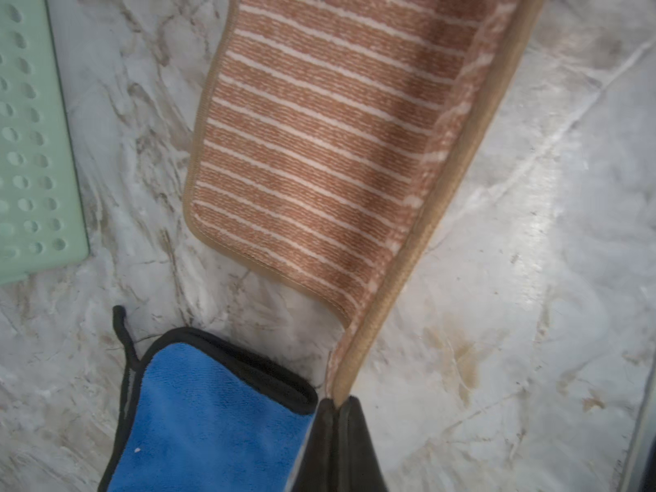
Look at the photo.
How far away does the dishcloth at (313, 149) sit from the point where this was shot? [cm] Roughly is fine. approximately 18cm
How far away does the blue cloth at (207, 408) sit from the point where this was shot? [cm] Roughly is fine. approximately 21cm
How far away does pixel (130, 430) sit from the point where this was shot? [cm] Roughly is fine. approximately 24cm
